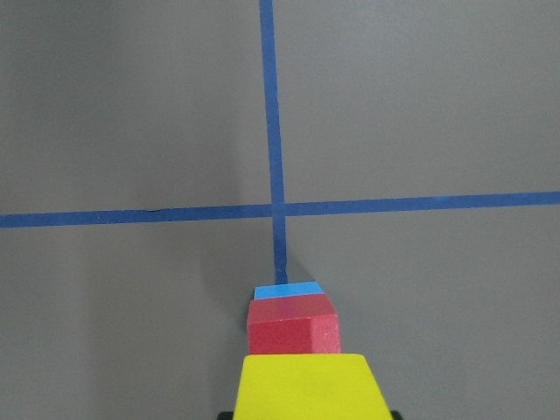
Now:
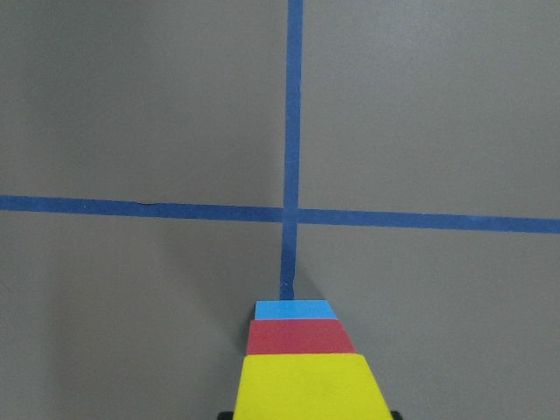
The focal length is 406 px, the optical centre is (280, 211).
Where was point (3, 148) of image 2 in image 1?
[24, 172]
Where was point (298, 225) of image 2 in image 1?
[286, 218]
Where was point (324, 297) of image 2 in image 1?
[314, 278]
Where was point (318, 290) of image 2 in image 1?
[308, 273]
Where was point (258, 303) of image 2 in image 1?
[256, 289]
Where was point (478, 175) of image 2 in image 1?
[439, 161]
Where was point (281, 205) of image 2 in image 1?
[269, 201]
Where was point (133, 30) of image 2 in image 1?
[128, 60]
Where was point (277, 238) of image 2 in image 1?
[269, 231]
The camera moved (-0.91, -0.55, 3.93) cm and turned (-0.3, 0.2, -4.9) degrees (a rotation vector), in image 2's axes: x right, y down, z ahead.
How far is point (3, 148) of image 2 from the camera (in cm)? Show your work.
Match in image 1: (24, 172)
Lens distortion: small
Without the rotation = (24, 172) rotated by (0.3, -0.2, 4.9) degrees = (26, 148)
Parallax in x = 26 − 3 = 23 px
Pixels from centre = 26 − 280 = -254 px
Depth = (focal length × move right − pixels from centre × move ahead) ÷ parallax = (406 × (-0.91) − (-254) × 3.93) ÷ 23 = (-369.46 − (-998.22)) ÷ 23 = 628.76 ÷ 23 = 27.3 cm
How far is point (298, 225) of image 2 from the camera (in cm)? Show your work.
Match in image 1: (286, 218)
Lens distortion: small
Without the rotation = (286, 218) rotated by (0.3, -0.2, 4.9) degrees = (284, 216)
Parallax in x = 284 − 298 = -14 px
Pixels from centre = 284 − 280 = 4 px
Depth = (focal length × move right − pixels from centre × move ahead) ÷ parallax = (406 × (-0.91) − 4 × 3.93) ÷ (-14) = (-369.46 − 15.72) ÷ (-14) = -385.18 ÷ (-14) = 27.5 cm
